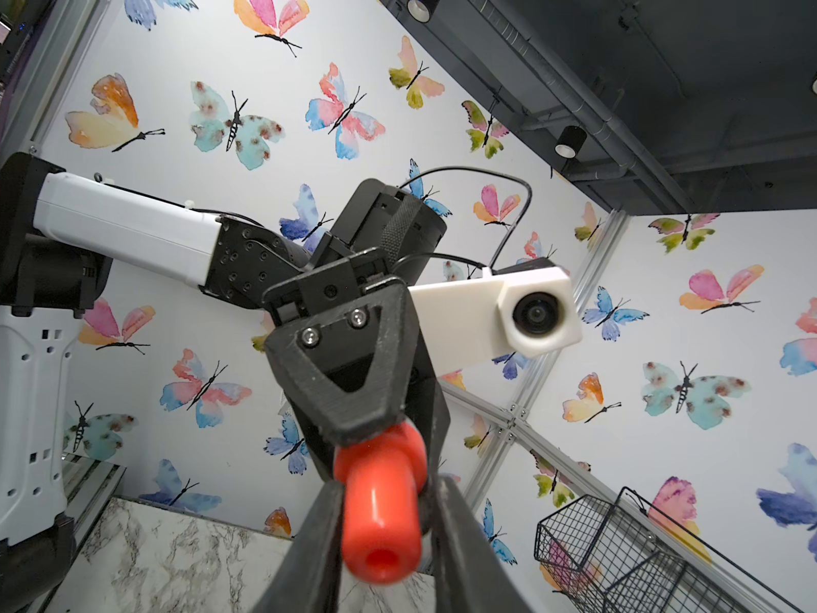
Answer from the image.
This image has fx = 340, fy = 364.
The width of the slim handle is 0.017 meters.
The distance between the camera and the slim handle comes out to 0.071 meters.
